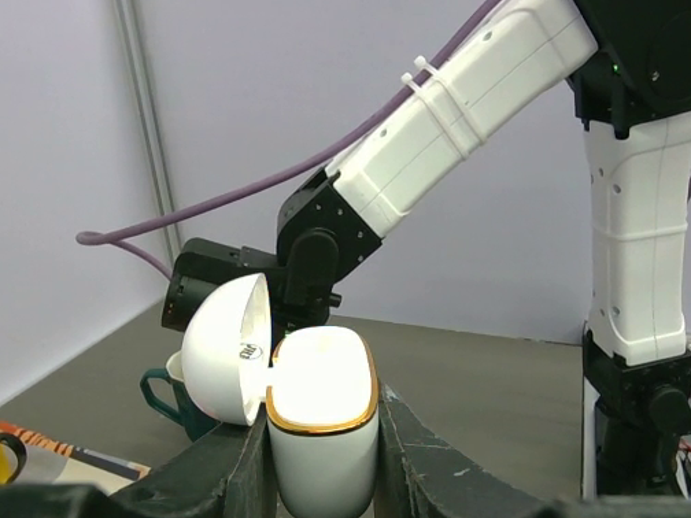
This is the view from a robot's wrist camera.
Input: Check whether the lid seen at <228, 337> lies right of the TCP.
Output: no
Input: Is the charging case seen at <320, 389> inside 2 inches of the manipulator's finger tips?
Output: yes
